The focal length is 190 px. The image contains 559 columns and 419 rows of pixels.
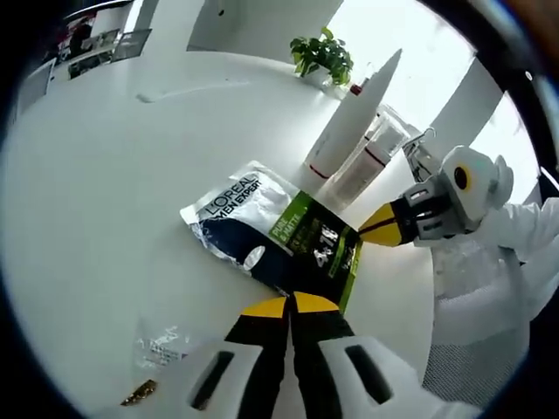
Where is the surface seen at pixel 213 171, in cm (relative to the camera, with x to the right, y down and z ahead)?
(-7.0, -3.9, 17.6)

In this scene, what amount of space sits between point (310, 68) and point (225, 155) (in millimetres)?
859

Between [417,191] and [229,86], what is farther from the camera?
[229,86]

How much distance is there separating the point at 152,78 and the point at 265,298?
50.0 cm

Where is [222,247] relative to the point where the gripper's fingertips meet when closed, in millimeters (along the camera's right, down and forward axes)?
(-42, -22, 6)

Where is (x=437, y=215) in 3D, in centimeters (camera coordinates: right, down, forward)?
(17.5, 0.7, 15.4)

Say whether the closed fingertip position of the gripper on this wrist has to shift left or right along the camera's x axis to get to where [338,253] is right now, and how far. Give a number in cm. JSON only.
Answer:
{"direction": "right", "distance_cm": 5.6}

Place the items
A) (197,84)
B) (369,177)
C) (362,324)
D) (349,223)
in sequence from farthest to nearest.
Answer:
(197,84)
(349,223)
(369,177)
(362,324)

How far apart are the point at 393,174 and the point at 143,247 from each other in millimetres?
516

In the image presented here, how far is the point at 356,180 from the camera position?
177 mm

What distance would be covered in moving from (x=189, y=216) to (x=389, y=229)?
0.630ft

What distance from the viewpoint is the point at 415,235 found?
0.158 metres

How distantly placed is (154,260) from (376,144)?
0.210 m

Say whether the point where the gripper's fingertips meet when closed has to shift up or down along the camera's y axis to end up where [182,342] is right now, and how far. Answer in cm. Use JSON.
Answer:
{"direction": "down", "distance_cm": 3.3}

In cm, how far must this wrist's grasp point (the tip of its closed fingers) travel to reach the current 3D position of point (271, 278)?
0.9

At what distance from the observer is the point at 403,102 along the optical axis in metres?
1.668

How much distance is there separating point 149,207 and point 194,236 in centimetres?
4.9

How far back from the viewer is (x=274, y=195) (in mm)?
186

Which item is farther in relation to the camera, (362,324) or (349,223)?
(349,223)

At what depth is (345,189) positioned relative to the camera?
18.9cm

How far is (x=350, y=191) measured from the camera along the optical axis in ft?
0.614

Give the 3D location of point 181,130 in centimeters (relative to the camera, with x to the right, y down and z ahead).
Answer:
(-12.9, -10.1, 19.4)

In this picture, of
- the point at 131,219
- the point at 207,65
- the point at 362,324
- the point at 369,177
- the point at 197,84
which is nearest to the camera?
the point at 131,219

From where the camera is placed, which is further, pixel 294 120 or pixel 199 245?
pixel 294 120

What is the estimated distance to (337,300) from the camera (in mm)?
139

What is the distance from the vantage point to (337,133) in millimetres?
154

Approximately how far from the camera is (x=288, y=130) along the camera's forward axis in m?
0.300
